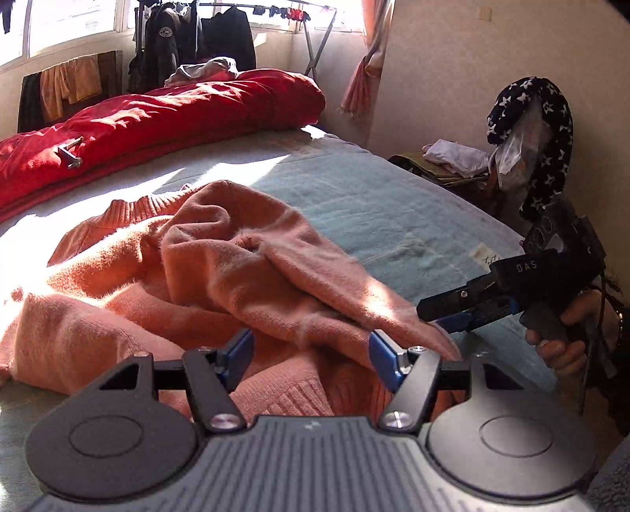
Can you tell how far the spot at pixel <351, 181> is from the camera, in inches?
Looks like 22.4 in.
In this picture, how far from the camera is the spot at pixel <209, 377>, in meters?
0.078 m from the camera.
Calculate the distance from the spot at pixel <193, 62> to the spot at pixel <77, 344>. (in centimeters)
approx 151.4 cm
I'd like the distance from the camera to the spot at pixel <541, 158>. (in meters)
That's 0.773 m.
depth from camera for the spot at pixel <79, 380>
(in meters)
The depth is 0.150 m.
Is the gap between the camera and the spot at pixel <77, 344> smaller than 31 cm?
yes
